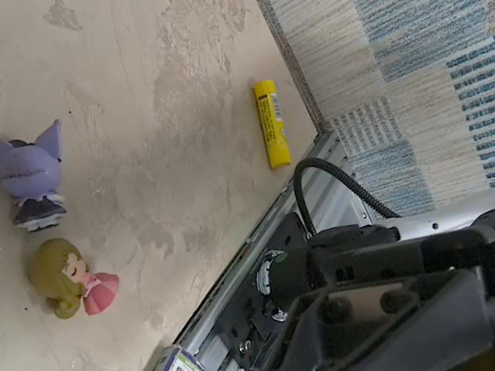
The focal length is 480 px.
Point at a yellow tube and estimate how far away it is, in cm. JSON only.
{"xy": [264, 92], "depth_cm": 57.6}
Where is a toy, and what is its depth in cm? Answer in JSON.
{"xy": [56, 269], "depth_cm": 30.5}
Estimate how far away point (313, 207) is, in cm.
64.6
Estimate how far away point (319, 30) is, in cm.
67.9
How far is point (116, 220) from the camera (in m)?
0.387
